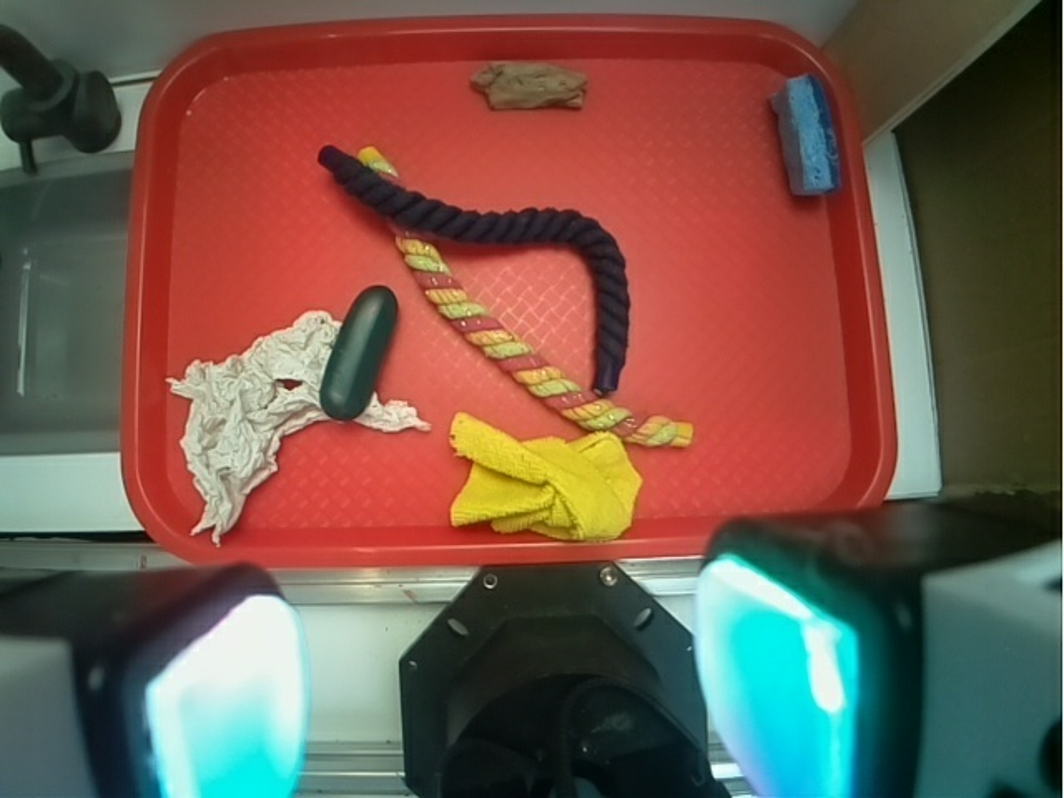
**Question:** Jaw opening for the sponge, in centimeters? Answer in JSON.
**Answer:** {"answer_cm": 2.8}

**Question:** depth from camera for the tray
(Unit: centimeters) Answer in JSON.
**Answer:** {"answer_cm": 30.5}

